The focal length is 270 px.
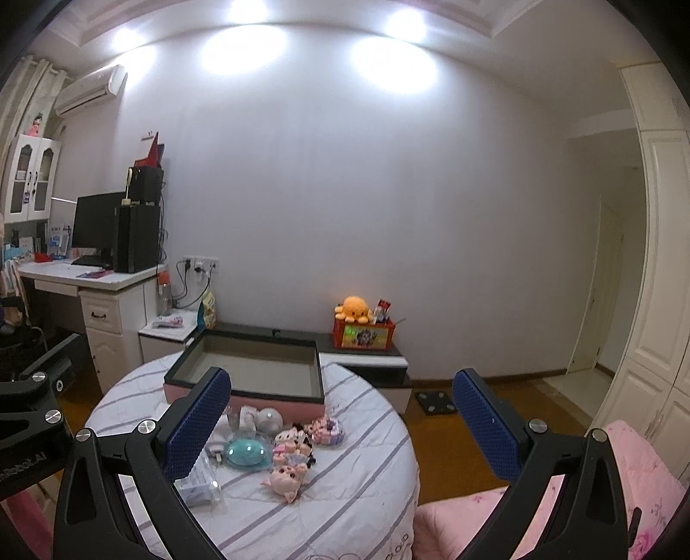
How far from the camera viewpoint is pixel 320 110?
1.314 metres

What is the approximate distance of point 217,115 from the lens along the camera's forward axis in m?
1.229

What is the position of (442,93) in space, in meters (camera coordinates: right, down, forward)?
(0.723, -1.415, 1.360)

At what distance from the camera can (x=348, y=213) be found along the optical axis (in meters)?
1.491

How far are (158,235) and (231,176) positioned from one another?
56.8 centimetres

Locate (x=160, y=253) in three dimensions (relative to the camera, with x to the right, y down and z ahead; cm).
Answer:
(-111.2, -25.8, 136.8)

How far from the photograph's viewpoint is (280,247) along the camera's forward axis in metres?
1.488

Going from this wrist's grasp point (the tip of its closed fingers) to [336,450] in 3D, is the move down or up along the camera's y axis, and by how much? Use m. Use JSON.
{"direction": "down", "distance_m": 0.200}

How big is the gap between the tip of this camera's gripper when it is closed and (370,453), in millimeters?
310

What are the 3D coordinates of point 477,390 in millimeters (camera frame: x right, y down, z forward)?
(53, 37, 88)

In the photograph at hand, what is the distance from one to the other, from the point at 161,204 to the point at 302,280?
1.019m

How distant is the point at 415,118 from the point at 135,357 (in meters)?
2.179

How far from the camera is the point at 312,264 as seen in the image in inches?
60.52

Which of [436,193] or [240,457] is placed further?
[436,193]

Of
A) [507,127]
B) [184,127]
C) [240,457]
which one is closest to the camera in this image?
[240,457]

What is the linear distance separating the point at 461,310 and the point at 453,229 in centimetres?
57.5

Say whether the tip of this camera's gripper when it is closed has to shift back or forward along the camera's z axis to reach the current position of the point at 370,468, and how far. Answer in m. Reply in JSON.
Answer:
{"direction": "forward", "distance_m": 0.194}

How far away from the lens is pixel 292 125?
51.90 inches

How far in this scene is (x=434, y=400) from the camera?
5.422 ft

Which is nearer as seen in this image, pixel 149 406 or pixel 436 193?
pixel 149 406

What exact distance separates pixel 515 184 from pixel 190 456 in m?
2.239

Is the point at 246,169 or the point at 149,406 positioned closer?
the point at 149,406

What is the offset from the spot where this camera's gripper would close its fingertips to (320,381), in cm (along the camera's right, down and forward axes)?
(-3.5, 12.0, 33.8)

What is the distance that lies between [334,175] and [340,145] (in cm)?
19.4

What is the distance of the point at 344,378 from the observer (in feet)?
1.877

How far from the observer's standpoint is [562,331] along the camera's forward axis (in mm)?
1997

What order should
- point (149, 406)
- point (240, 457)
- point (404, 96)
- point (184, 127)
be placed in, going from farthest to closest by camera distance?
point (404, 96) > point (184, 127) > point (149, 406) > point (240, 457)
